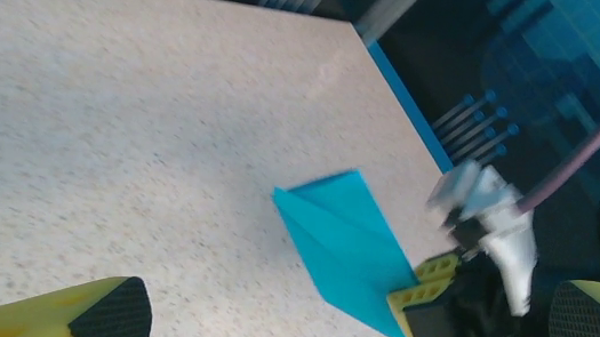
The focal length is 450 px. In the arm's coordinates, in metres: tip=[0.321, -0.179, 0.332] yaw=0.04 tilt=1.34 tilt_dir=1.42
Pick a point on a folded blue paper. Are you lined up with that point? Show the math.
Folded blue paper: at (341, 240)
Going straight down, the gripper lands: below the picture
Gap right in the picture ~ 0.122 m
Gap up in the picture ~ 0.149 m
Picture right, in the arm's axes = (cos(yaw), sin(yaw)) = (cos(0.04), sin(0.04)) = (0.999, 0.040)
Picture up, in the arm's axes = (-sin(yaw), cos(yaw)) = (-0.040, 0.999)
Move = gap right * picture right + gap up * picture up = 0.122 * (0.999, 0.040) + 0.149 * (-0.040, 0.999) = (0.116, 0.154) m
New position = tip + move = (0.321, -0.179) + (0.116, 0.154) = (0.437, -0.025) m
Length of the move = sqrt(0.116**2 + 0.154**2) = 0.193 m
Lined up (within 0.02 m)? 0.193 >= 0.02, so no
